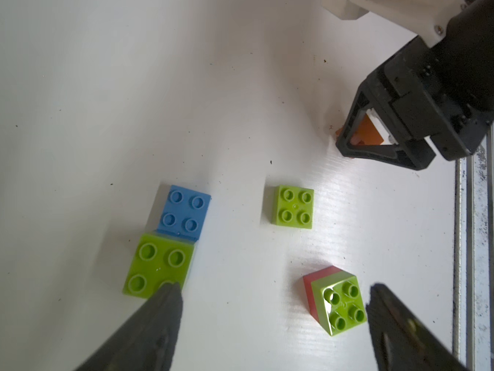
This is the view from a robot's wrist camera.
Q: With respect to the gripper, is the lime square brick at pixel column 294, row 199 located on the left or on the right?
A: right
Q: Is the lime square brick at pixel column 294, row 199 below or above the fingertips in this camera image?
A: above
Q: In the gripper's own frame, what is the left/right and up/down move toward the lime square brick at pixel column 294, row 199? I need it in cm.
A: 1.6 centimeters to the right, then 3.7 centimeters down
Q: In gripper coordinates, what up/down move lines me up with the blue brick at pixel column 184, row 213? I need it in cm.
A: 3.2 centimeters down
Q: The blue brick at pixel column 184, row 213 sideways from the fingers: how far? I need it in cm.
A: 6.9 centimeters to the left
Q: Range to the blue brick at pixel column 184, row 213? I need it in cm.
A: 18.7 centimeters
